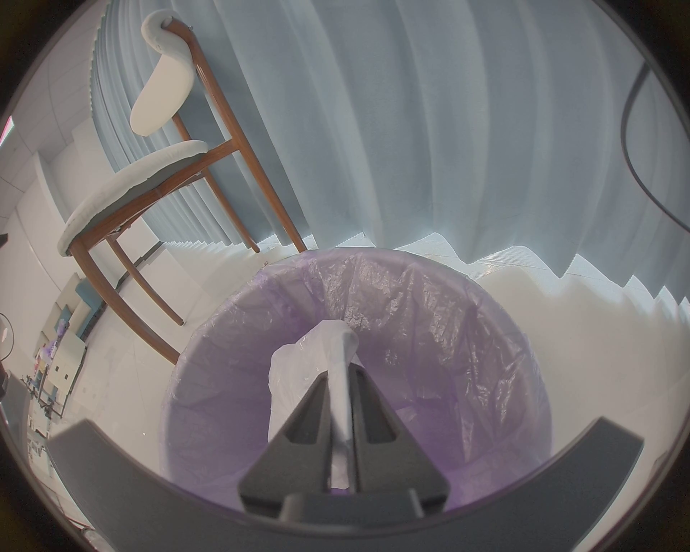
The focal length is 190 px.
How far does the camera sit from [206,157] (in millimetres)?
304

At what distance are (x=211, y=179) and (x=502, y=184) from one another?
83.8 centimetres

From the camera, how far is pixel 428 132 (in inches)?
11.49

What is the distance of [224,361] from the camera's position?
0.444 ft

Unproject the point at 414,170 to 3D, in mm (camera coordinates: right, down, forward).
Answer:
(147, -222, 342)

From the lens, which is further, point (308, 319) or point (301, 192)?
point (301, 192)

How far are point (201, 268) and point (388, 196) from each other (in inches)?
39.89

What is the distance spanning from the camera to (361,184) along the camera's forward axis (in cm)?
36.9

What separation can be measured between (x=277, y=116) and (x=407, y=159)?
0.973ft

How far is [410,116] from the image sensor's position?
270 millimetres

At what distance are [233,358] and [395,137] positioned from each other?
1.357 ft

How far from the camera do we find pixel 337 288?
0.457 ft

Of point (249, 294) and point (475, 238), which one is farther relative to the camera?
point (475, 238)

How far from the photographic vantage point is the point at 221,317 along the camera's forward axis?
0.446ft

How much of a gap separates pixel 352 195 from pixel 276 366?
18.03 inches

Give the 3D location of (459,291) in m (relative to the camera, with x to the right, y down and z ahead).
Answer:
(0.062, 0.008, 0.091)

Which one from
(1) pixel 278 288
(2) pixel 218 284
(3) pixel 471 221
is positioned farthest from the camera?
(2) pixel 218 284

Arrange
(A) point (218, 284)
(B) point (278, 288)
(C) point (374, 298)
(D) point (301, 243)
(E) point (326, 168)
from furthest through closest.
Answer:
(A) point (218, 284) > (D) point (301, 243) > (E) point (326, 168) > (B) point (278, 288) > (C) point (374, 298)

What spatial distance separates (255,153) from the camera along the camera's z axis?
0.382 metres

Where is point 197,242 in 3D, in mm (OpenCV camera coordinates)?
(-1189, -275, 1249)

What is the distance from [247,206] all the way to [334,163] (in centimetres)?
41.8

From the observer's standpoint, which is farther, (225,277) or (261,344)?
(225,277)

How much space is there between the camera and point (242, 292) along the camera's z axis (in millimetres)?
145
